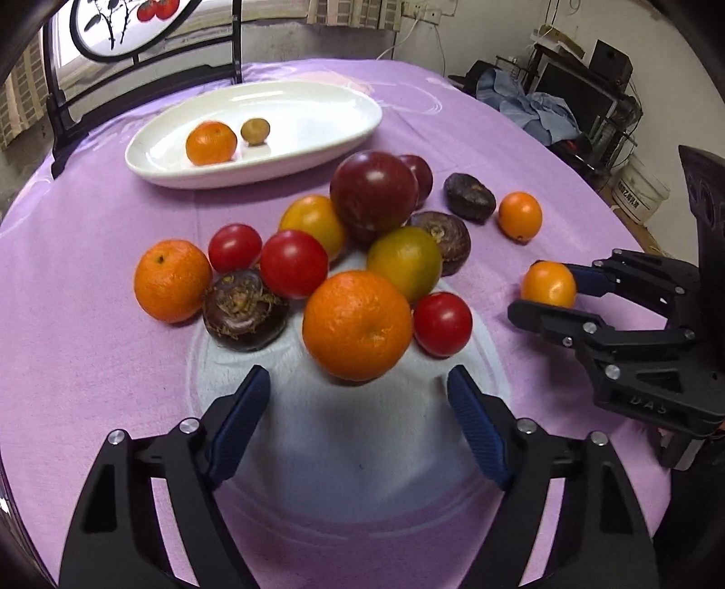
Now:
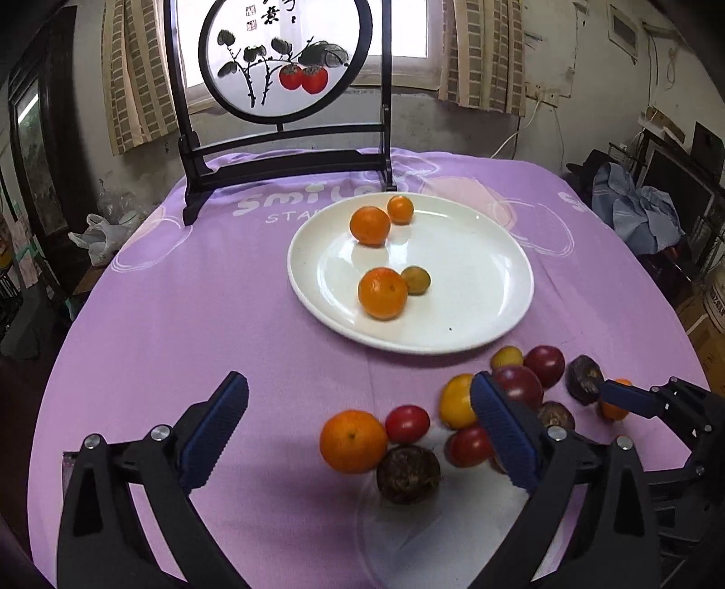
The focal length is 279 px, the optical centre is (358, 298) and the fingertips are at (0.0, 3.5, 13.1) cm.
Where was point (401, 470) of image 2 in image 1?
[225, 292]
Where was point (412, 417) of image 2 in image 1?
[236, 235]
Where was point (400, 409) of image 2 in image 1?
[222, 231]
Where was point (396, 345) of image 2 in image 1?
[220, 176]
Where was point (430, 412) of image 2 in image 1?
[263, 236]
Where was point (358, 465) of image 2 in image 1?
[170, 297]
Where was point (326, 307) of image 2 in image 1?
[153, 171]
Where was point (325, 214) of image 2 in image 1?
[169, 112]
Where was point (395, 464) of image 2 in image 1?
[218, 288]
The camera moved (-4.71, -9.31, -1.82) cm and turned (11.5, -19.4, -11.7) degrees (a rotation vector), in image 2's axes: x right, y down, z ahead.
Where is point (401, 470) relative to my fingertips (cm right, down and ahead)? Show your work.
In image 1: (225, 292)
Lens distortion: too large to triangulate
Depth by eye: about 14.9 cm
Right of the camera: about 2.7 cm
Down from the camera: about 10.7 cm
From the fingertips = (right, down, depth) - fingertips = (2.7, 10.7, 14.9) - (0.0, 3.5, 13.1) = (2.7, 7.2, 1.8) cm
Between the fingers? no
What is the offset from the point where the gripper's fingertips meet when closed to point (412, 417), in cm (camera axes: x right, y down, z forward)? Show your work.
In image 1: (236, 235)
Lens distortion: too large to triangulate
Depth by eye: about 17.1 cm
Right of the camera: about 3.6 cm
Down from the camera: about 7.9 cm
From the fingertips = (right, down, depth) - fingertips = (3.6, 7.9, 17.1) - (0.0, 3.5, 13.1) = (3.6, 4.4, 4.0) cm
Between the fingers? no
